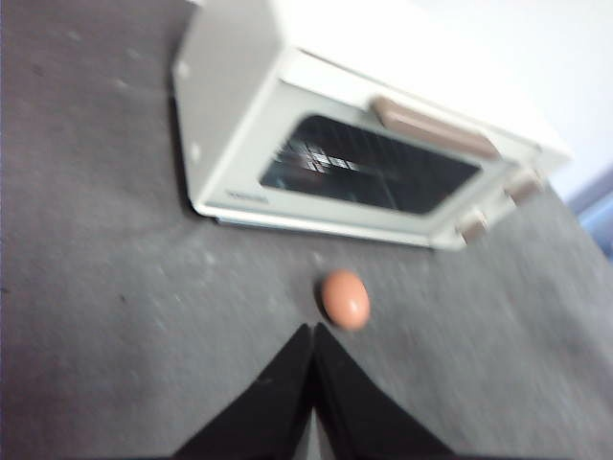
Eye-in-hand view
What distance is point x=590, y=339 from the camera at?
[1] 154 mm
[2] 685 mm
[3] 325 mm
2

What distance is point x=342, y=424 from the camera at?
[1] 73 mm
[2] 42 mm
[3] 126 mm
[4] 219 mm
1

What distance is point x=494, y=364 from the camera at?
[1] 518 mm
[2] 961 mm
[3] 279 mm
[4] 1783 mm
1

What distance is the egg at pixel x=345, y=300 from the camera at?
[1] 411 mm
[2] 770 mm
1

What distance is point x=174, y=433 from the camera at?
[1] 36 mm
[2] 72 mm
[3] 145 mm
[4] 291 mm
4

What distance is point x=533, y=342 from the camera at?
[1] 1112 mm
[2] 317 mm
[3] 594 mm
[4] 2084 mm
3

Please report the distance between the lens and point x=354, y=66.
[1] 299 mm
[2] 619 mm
1

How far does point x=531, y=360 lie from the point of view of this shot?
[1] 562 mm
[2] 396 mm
1

